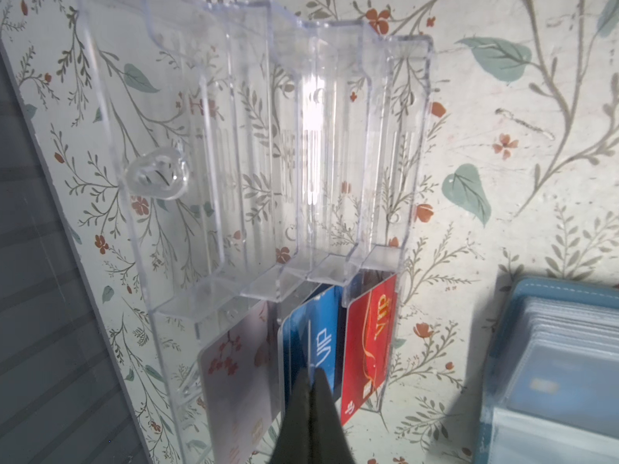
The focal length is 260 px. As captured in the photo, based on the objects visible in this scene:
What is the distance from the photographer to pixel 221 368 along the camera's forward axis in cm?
11.5

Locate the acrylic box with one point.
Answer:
[262, 140]

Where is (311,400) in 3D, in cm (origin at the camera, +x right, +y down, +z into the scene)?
(0.1, 4.6, 7.6)

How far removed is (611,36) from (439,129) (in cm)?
7.0

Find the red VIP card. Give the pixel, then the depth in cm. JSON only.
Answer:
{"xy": [368, 341], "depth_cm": 15.7}

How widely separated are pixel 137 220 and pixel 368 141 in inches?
8.19

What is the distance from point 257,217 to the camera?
0.19 meters

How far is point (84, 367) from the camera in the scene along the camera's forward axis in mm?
333

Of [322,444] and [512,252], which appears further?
[512,252]

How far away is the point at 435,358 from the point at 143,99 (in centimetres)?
27.2

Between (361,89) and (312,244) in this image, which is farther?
(312,244)

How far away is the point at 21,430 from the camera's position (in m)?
0.28

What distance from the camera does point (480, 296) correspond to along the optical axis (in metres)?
0.16

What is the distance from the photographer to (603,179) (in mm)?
122

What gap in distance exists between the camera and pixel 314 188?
0.17 m

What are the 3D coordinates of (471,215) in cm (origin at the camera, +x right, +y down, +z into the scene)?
(9.1, -0.9, 14.5)

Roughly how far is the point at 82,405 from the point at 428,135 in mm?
476

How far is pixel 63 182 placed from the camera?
250 millimetres

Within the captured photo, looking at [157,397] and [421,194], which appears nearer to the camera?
[421,194]

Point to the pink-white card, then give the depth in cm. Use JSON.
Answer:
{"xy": [238, 369], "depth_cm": 12.5}
